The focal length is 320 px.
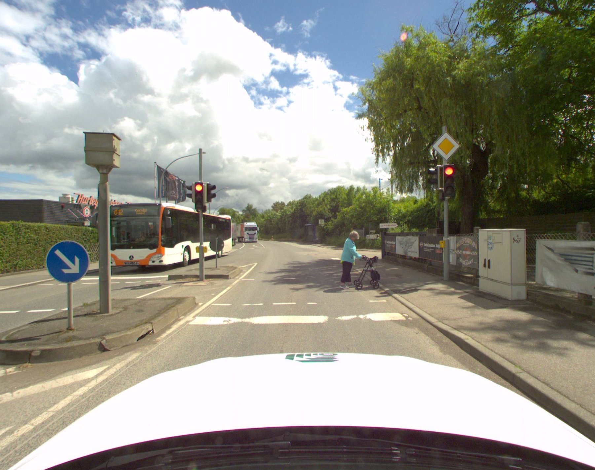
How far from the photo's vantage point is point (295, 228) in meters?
68.9

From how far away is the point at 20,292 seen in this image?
947cm

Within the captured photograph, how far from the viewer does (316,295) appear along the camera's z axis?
775cm

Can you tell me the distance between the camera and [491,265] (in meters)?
6.63

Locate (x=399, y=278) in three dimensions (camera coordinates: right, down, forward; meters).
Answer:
(3.05, 1.29, 9.51)

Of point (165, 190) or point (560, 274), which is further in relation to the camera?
point (165, 190)

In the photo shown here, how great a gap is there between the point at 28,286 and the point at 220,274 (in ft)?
19.7

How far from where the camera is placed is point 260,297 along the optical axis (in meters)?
7.62

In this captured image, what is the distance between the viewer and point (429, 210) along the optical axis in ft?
114

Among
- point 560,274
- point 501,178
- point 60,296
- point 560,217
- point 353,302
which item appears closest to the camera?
point 560,274

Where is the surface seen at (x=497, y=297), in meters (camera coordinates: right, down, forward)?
(3.96, 1.22, 6.22)

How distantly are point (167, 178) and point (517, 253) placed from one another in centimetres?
2927

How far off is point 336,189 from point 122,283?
41273 millimetres

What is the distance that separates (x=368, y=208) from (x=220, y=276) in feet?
96.7

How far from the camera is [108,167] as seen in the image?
5.50 m

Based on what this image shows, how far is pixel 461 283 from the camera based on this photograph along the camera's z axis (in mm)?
8141

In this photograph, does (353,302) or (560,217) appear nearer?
(353,302)

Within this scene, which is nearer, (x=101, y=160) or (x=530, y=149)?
(x=101, y=160)

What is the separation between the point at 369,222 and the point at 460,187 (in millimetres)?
19329

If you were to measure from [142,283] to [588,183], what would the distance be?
24.0 metres

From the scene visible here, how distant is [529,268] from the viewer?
600 cm

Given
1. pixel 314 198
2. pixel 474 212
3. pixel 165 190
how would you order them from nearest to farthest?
pixel 474 212 → pixel 165 190 → pixel 314 198

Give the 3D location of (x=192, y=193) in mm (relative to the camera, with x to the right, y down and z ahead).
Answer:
(-3336, -1306, 10386)
